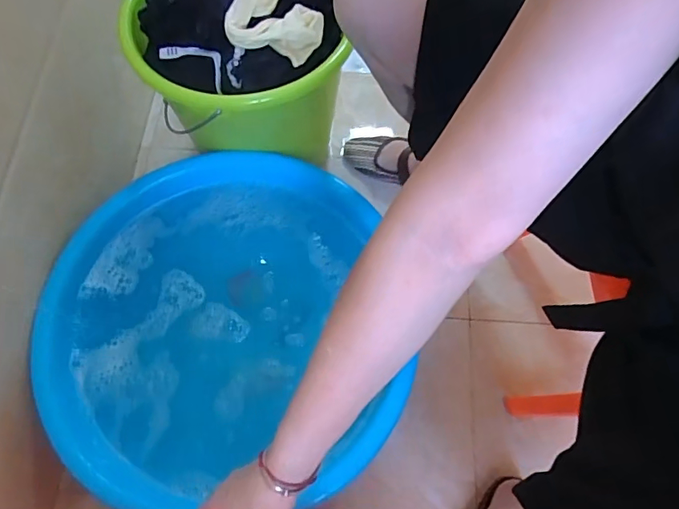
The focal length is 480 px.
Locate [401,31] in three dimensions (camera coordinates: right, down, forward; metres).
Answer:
(0.068, -0.247, 0.537)

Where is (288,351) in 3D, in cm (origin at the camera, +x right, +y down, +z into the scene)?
(-6.8, 12.9, 64.0)

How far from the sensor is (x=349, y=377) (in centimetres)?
34.2

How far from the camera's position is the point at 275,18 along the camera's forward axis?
61.2 centimetres

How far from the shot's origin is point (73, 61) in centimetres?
69.7

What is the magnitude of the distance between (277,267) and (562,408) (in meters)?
0.434

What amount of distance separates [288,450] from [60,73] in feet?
2.042

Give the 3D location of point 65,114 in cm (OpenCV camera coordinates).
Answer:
(-40.2, -20.5, 69.5)

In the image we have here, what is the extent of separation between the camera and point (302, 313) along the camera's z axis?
0.651 metres

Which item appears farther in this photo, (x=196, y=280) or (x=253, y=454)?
(x=196, y=280)

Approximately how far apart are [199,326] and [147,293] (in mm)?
93

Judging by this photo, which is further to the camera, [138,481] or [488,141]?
[138,481]

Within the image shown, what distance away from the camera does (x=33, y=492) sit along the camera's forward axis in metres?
0.646

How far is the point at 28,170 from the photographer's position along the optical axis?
0.636 m

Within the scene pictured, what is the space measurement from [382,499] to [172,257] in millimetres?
465

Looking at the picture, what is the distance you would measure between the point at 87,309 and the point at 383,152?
1.790 ft

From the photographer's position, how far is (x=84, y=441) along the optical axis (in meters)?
0.591

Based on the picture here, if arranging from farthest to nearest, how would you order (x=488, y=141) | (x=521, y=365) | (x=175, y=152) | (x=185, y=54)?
(x=175, y=152), (x=521, y=365), (x=185, y=54), (x=488, y=141)

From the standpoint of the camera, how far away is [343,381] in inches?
13.54

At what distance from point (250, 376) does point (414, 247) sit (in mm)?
406

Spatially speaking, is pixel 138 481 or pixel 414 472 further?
pixel 414 472

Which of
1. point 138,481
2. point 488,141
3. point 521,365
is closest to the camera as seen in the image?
point 488,141

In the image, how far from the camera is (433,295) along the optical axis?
0.320m
